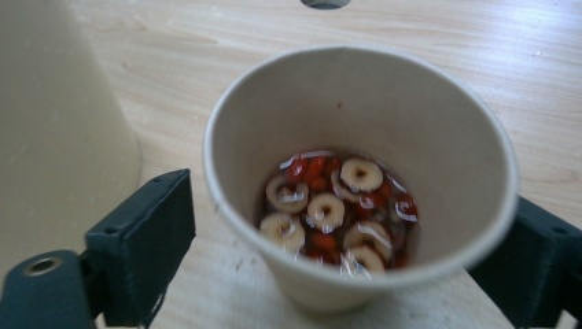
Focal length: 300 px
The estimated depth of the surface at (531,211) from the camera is 6.9 cm.
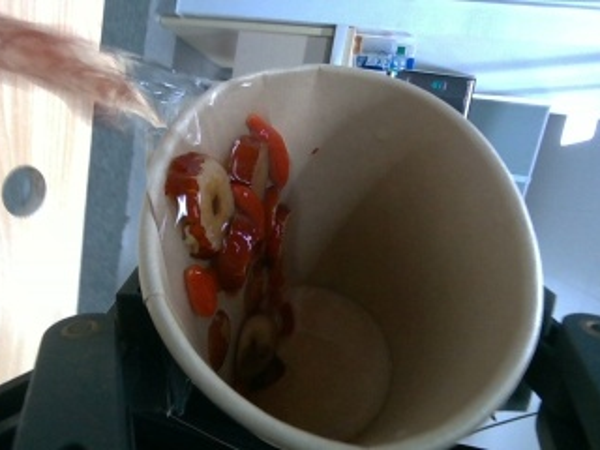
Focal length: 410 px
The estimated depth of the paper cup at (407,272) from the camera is 12.6 cm.
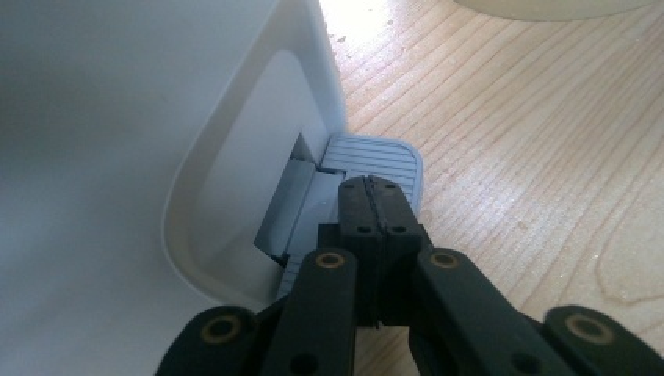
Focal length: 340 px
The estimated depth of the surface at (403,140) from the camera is 14.7 cm.
